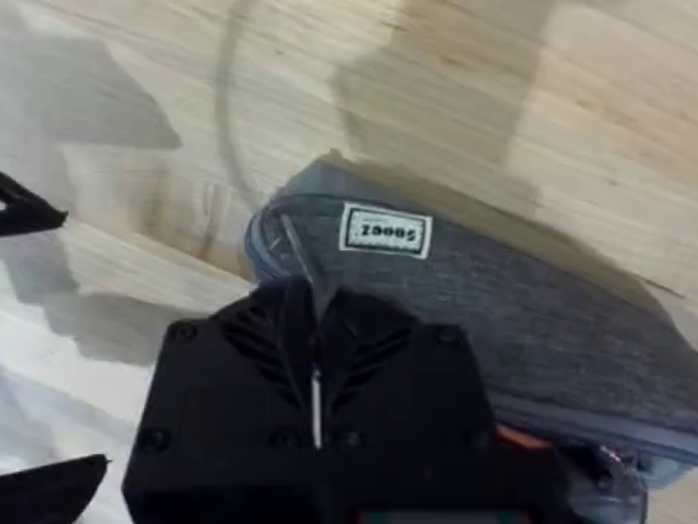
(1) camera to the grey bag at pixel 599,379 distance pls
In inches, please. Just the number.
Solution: 7.7
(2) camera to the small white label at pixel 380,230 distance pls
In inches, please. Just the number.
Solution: 9.1
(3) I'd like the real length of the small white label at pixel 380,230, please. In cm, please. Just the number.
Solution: 3.9
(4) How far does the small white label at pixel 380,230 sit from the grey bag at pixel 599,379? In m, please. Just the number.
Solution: 0.101
